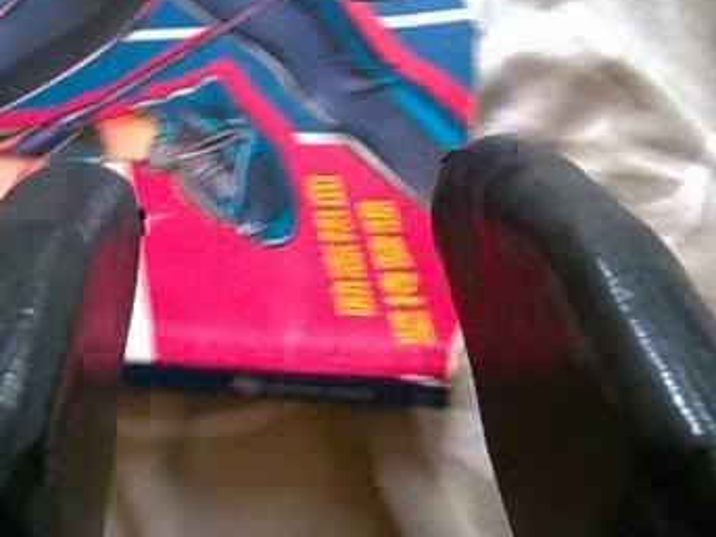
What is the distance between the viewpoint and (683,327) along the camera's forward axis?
0.212 ft

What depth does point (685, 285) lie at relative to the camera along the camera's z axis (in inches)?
2.73

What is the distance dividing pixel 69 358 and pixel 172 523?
9.5 centimetres

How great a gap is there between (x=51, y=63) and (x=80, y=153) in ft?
0.084

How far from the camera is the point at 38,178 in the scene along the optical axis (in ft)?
0.280

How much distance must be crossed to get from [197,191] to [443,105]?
0.161 ft

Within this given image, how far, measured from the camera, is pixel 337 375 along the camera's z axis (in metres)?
0.139

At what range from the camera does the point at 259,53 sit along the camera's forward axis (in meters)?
0.168

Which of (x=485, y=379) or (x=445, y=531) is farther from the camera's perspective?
(x=445, y=531)

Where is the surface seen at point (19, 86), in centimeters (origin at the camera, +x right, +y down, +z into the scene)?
(-7.2, -3.8, 17.1)

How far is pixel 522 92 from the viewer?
0.170 metres

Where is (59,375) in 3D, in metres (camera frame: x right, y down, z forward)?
(-0.022, 0.008, 0.059)

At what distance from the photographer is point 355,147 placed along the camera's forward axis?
15.7cm

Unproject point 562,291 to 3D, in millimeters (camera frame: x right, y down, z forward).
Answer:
(16, 2, 69)

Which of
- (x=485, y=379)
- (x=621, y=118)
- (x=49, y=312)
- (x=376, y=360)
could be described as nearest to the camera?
(x=49, y=312)

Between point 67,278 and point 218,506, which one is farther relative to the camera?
point 218,506

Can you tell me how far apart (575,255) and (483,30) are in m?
0.116

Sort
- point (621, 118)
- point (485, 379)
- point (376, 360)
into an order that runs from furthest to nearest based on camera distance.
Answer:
point (621, 118), point (376, 360), point (485, 379)

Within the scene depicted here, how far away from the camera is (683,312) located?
66 millimetres

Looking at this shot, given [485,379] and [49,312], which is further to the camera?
[485,379]

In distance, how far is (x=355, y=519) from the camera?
0.143 metres

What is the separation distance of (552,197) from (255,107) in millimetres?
96

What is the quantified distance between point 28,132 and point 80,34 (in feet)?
0.084
